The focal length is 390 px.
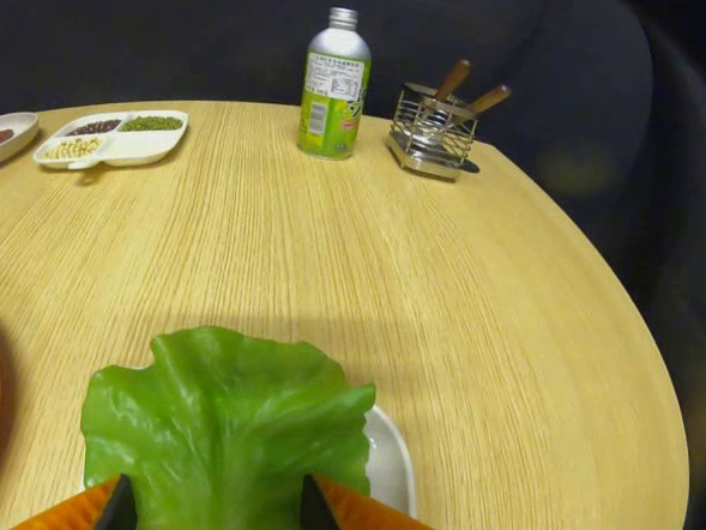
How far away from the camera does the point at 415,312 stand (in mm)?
250

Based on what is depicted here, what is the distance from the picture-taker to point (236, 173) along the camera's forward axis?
0.343 meters

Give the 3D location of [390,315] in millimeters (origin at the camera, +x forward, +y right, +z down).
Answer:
(241, 23, 35)

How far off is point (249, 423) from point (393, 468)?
0.065 metres

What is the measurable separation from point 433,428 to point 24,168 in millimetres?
454

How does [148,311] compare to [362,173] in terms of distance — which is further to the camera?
[362,173]

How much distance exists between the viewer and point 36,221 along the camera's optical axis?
0.788 feet

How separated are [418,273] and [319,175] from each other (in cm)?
15.3

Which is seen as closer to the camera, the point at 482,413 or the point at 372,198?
the point at 482,413

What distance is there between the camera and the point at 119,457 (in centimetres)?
10.8

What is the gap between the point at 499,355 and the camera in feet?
0.786

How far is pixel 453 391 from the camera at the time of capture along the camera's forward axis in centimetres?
20.7

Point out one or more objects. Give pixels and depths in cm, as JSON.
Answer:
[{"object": "divided white dish", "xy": [113, 140], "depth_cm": 33.6}, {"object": "green lettuce leaf", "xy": [222, 433], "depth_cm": 12.0}, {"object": "round wooden table", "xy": [222, 241], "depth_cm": 26.0}, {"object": "white tray", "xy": [391, 464], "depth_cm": 14.4}, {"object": "green-labelled metal bottle", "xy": [336, 91], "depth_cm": 34.3}]

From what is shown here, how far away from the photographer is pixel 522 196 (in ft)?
1.559

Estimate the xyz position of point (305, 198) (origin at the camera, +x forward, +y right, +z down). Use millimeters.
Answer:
(328, -38, -64)

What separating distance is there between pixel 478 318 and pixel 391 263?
0.248 ft

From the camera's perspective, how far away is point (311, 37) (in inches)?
21.41

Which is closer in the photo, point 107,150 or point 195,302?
point 195,302
